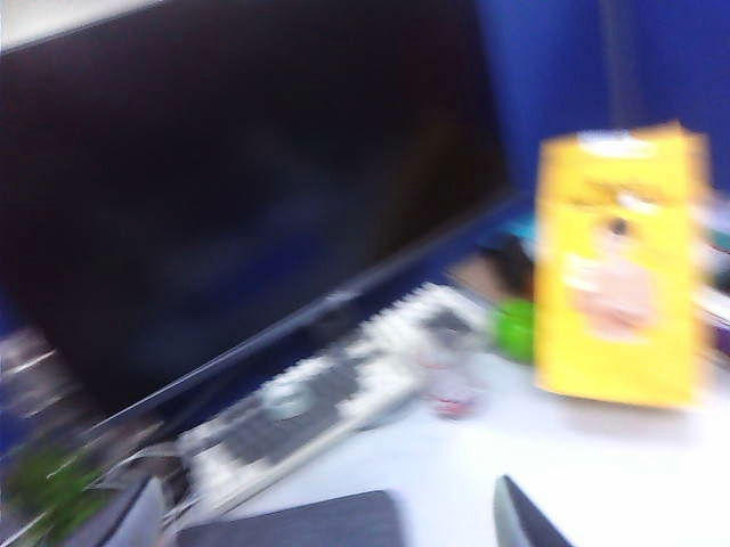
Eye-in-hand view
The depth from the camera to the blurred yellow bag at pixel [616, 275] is 0.553 m.
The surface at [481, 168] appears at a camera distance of 0.686 m.
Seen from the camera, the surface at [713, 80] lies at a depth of 0.797 m.
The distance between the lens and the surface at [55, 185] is 0.463 m.
